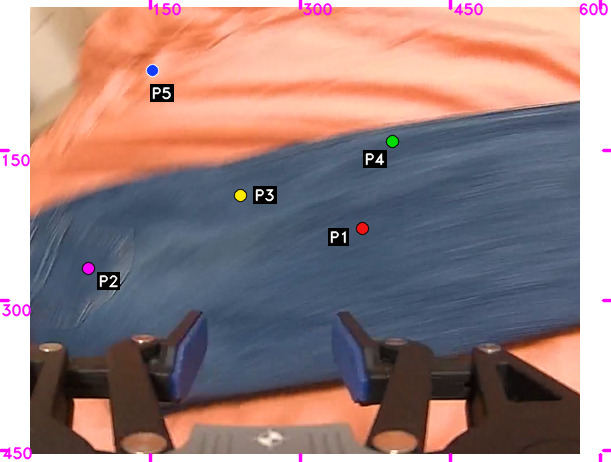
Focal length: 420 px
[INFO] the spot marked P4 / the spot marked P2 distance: 344 millimetres
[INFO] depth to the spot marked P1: 341 millimetres
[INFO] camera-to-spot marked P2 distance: 419 millimetres
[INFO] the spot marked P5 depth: 786 millimetres
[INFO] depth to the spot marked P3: 429 millimetres
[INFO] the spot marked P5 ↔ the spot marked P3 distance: 523 millimetres
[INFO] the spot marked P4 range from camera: 392 millimetres
